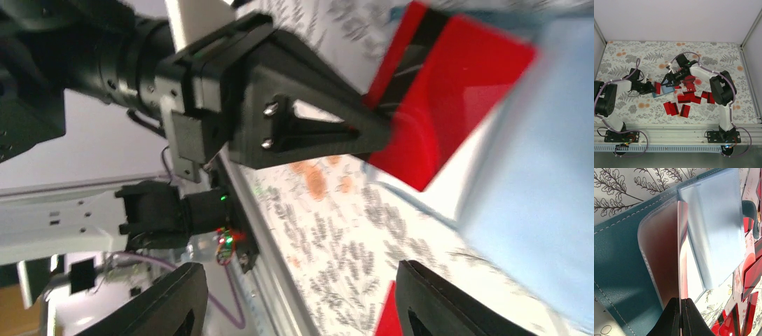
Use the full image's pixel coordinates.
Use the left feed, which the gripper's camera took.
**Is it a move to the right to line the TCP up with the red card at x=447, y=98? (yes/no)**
yes

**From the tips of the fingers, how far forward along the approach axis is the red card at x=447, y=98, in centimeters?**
6.9 centimeters

